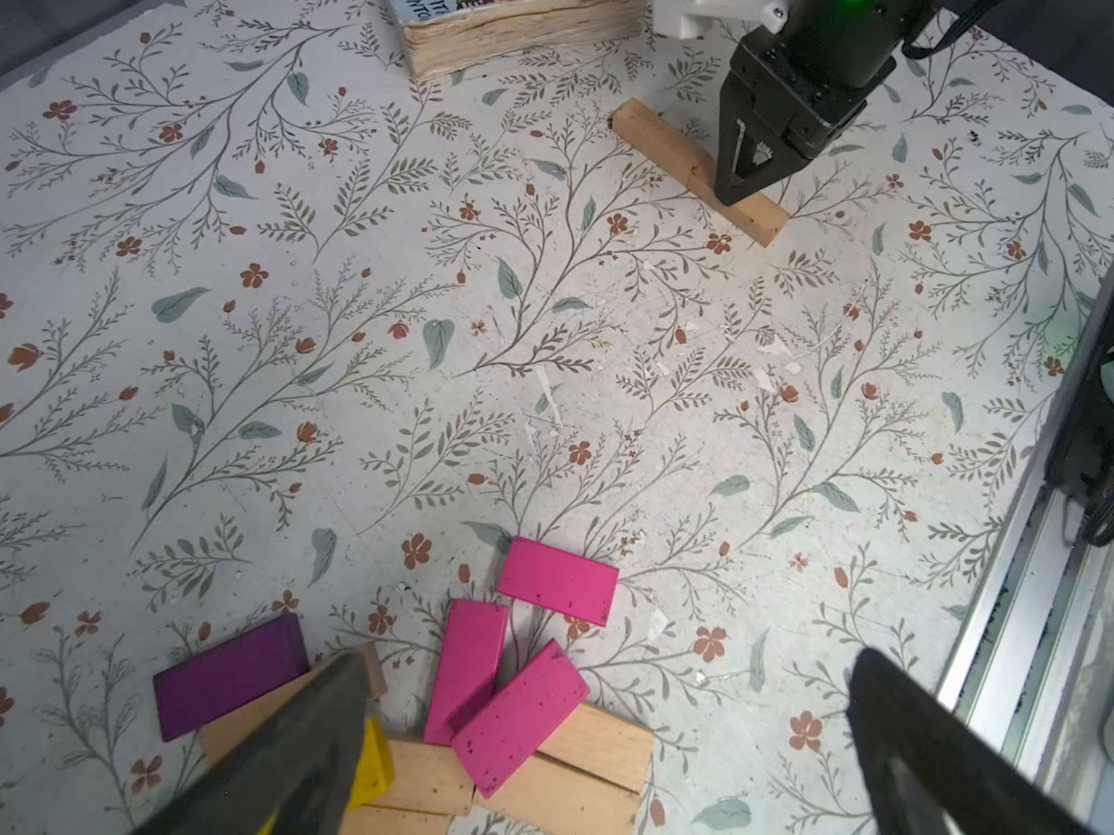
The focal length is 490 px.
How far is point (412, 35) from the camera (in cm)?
34.8
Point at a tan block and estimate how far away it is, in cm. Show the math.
Position in the image: (598, 742)
Opposite edges: (559, 726), (649, 764)
Size in pixels = sqrt((649 - 559)^2 + (764 - 726)^2) = 98 px
Physical size: about 4.6 cm
Distance from the camera = focal length * physical size / size in pixels = 490 * 4.6 / 98 = 23.0 cm
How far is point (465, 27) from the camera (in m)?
0.36
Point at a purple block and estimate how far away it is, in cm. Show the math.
Position in the image: (251, 664)
Opposite edges: (215, 647), (243, 705)
Size in pixels = sqrt((243 - 215)^2 + (705 - 647)^2) = 64 px
Physical size: about 2.9 cm
Distance from the camera = focal length * physical size / size in pixels = 490 * 2.9 / 64 = 22.2 cm
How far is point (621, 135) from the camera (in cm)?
37.5
